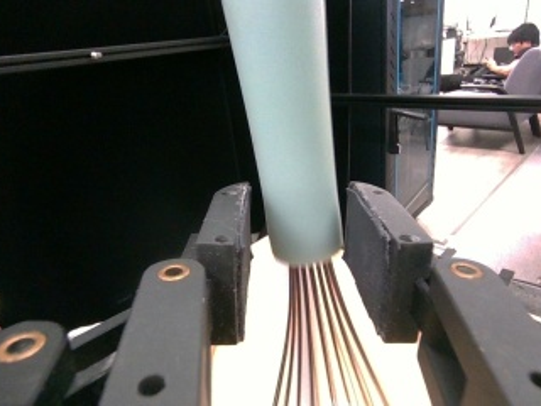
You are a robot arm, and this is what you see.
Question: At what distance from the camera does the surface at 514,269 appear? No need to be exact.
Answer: roughly 1558 mm

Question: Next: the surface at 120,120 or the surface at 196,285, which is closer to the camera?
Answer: the surface at 196,285

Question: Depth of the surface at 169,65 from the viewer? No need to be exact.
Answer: roughly 1173 mm

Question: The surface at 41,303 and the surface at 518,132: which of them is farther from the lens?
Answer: the surface at 518,132

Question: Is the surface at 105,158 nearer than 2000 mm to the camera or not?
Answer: yep

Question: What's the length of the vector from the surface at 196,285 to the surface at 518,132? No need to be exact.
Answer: roughly 3227 mm

